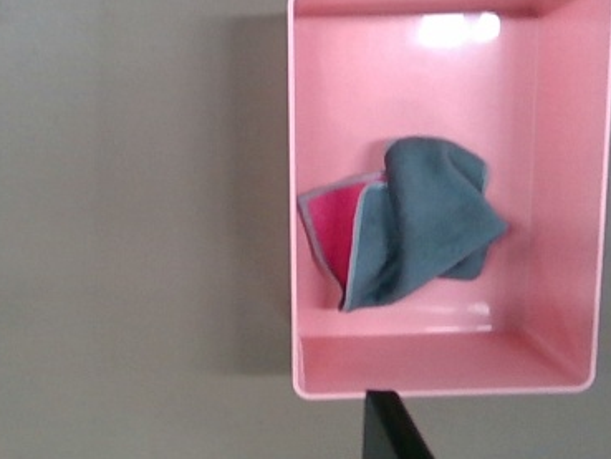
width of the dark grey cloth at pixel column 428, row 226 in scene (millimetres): 119
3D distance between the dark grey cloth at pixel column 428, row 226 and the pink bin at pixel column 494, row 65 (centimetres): 16.0
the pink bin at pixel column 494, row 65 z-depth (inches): 22.6
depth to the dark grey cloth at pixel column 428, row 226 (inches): 21.5
